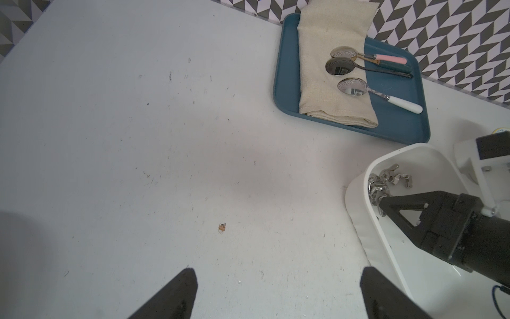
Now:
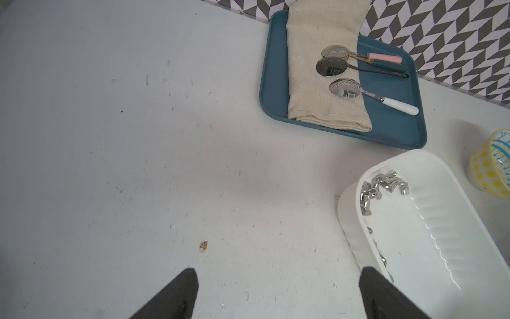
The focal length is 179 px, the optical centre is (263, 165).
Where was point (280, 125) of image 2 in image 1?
[291, 120]
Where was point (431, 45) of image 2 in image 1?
[435, 47]
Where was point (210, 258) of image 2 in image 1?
[228, 239]
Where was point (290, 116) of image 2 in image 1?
[301, 112]
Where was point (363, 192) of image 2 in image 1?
[371, 184]
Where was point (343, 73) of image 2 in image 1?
[351, 73]
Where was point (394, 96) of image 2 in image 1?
[399, 95]
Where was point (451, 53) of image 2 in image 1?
[454, 55]
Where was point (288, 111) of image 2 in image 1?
[299, 107]
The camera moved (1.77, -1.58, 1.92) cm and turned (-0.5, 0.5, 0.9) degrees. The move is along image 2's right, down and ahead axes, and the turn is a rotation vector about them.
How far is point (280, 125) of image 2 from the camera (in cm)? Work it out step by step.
Same point in image 1: (291, 120)
Lens distortion: small
With the camera's turn undone = (291, 120) rotated by (0.5, -0.5, -0.9) degrees = (289, 118)
Disparity in x = 289 - 280 = 9 px, too small to triangulate
Estimated depth ≈ 29.0 cm
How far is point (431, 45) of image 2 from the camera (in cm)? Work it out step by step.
Same point in image 1: (435, 47)
Lens distortion: small, but non-square pixels can throw off triangulation
Estimated depth ≈ 36.6 cm
